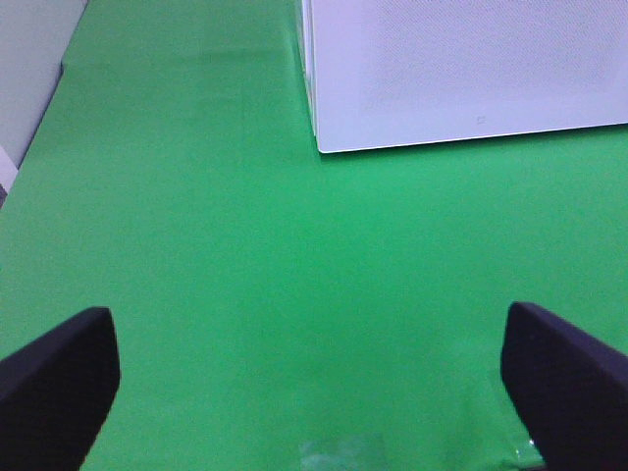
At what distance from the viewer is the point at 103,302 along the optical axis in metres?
0.432

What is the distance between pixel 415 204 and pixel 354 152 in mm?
100

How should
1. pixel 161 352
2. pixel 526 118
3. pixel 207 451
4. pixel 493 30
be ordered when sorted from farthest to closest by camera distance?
pixel 526 118 → pixel 493 30 → pixel 161 352 → pixel 207 451

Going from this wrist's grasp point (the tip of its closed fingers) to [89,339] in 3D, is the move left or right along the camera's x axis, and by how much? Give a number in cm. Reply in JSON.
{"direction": "left", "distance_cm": 4.8}

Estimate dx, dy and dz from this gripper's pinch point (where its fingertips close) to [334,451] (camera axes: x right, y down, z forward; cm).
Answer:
(1.5, 13.4, 22.0)

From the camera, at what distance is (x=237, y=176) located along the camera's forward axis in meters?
0.530

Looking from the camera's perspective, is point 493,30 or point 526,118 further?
point 526,118

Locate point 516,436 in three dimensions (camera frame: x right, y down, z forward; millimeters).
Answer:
(143, 155, 341)

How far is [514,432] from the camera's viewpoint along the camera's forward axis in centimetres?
34.3

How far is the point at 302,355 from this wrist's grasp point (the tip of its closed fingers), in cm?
28.1

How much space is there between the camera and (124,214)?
50.1 centimetres

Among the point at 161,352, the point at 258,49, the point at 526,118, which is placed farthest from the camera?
the point at 258,49

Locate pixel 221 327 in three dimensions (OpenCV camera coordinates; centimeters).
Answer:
(-7.7, 9.6, 41.0)

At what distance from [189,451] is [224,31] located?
0.592 meters

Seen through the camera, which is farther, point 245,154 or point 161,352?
point 245,154

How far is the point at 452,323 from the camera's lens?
0.401 metres

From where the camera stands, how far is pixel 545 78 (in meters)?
0.494

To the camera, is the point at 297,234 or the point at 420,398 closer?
the point at 420,398

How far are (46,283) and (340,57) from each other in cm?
34.0

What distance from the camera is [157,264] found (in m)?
0.457

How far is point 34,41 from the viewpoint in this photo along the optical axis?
63.0 cm

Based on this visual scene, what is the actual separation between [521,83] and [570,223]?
0.149 metres

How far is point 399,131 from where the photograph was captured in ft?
1.716

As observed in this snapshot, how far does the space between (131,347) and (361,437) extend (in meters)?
0.198

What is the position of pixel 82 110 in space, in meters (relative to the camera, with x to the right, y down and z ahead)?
(-0.293, -0.133, 0.624)

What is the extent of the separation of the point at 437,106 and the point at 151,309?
0.343m

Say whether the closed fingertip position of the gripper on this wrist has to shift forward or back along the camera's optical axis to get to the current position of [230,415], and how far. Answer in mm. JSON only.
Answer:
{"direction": "forward", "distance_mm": 241}
